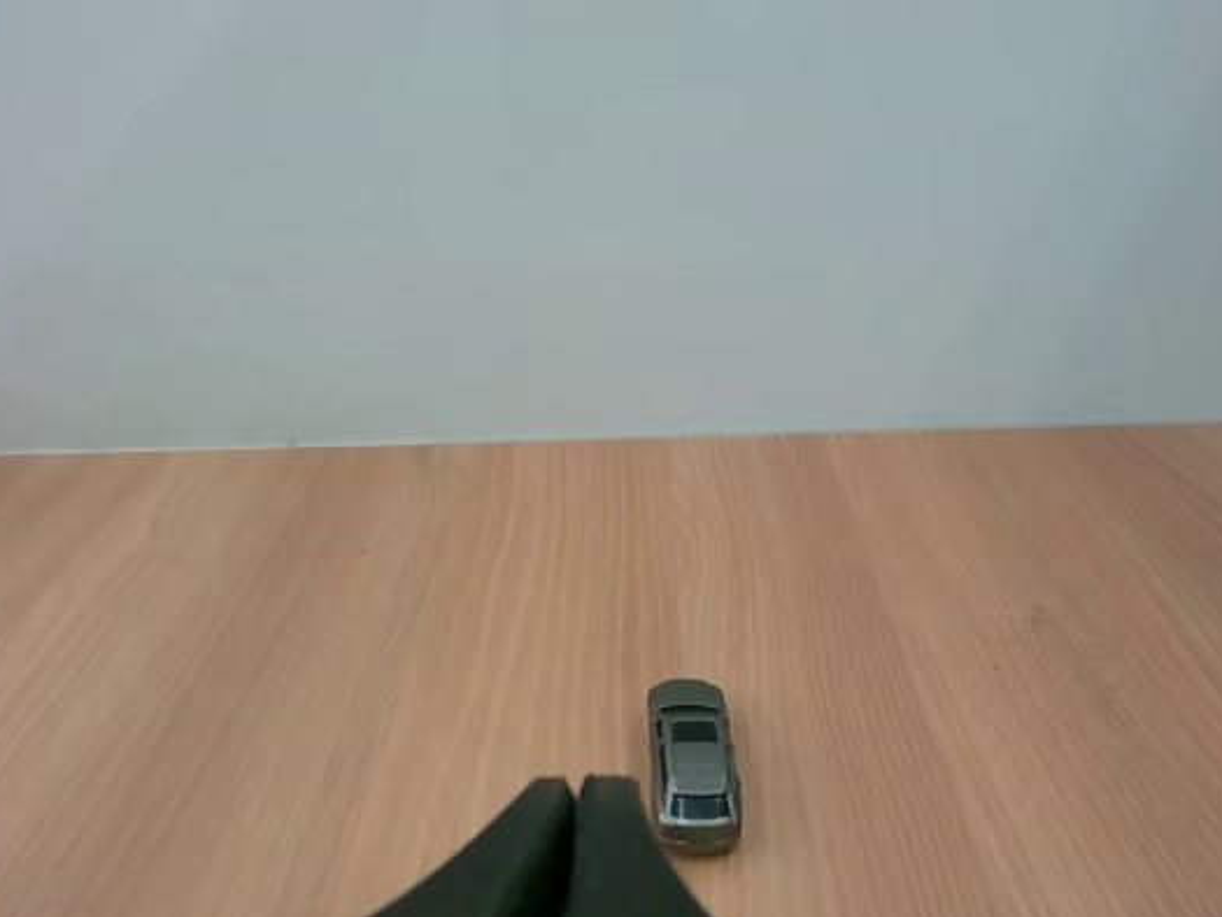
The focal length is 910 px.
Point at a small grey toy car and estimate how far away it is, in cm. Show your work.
Position in the image: (694, 778)
Opposite edges: (653, 768), (734, 763)
Apparent size = √((734 − 653)² + (768 − 763)²) = 81 px
Physical size ≈ 2.4 cm
Depth = focal length × physical size / apparent size = 910 × 2.4 / 81 = 27.0 cm
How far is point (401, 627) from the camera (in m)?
0.354
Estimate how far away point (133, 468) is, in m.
0.463
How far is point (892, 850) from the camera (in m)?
0.267
